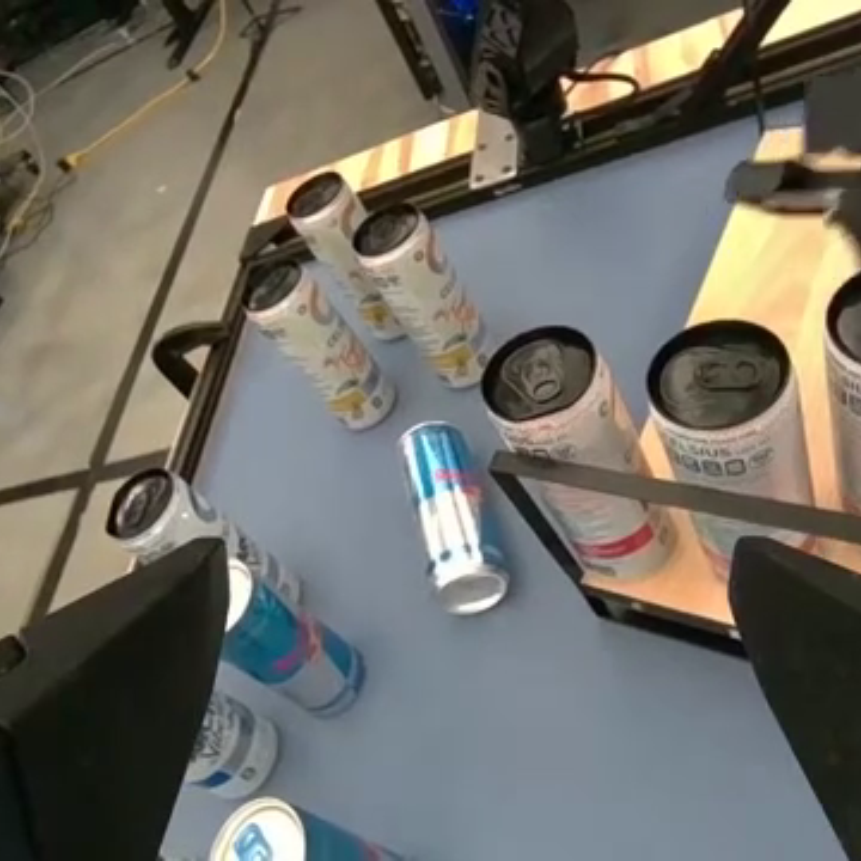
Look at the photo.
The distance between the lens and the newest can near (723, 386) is 30 cm.
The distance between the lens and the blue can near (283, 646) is 45 cm.
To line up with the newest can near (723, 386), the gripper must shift right.
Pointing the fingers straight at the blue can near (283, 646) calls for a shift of 9 cm to the left and 21 cm down.
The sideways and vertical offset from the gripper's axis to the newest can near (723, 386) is 11 cm to the right and 3 cm down.
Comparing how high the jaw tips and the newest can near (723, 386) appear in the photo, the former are lower.
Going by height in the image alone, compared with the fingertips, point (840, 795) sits lower.
